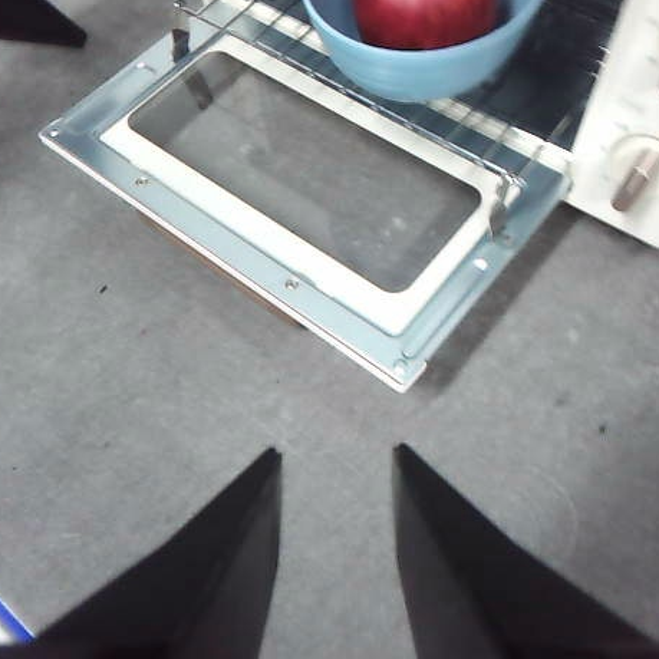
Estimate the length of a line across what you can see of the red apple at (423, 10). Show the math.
Actual size ≈ 7.1 cm
Edges: (355, 10), (496, 10)
Size in pixels = 496 - 355 = 141 px
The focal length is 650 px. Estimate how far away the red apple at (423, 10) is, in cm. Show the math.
Distance from the camera = focal length × actual size / size in pixels = 650 × 7.1 / 141 = 32.7 cm
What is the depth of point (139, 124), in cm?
47.2
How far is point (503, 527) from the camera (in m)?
0.320
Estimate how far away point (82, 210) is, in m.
0.435
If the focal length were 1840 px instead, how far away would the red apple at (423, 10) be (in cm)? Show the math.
Distance from the camera = focal length × actual size / size in pixels = 1840 × 7.1 / 141 = 92.7 cm
